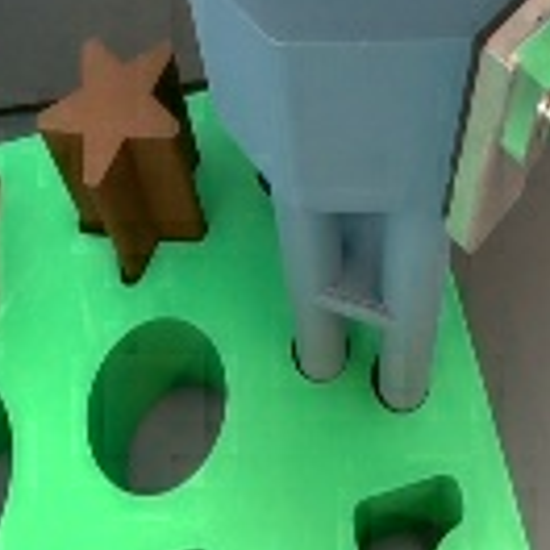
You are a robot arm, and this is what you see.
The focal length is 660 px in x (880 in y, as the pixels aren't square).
| camera depth of the point at (210, 310) | 0.263 m. |
| camera depth of the point at (143, 535) | 0.233 m. |
| camera depth of the point at (377, 27) | 0.121 m. |
| camera depth of the point at (114, 77) | 0.248 m. |
| camera depth of the point at (352, 18) | 0.123 m. |
| camera depth of the point at (77, 547) | 0.234 m. |
| estimated 3D distance, the point at (377, 27) to the point at (210, 310) | 0.156 m. |
